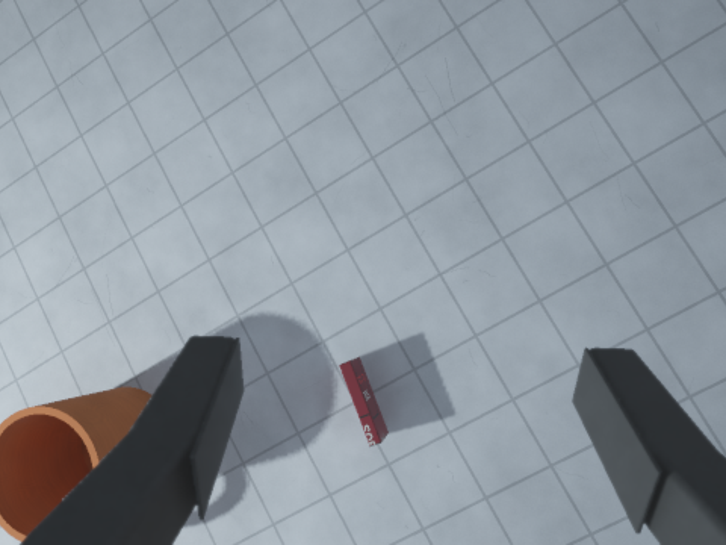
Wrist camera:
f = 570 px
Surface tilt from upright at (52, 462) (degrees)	1
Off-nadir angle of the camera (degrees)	12
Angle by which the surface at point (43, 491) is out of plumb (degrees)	0
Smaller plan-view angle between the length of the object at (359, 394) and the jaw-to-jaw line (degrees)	67
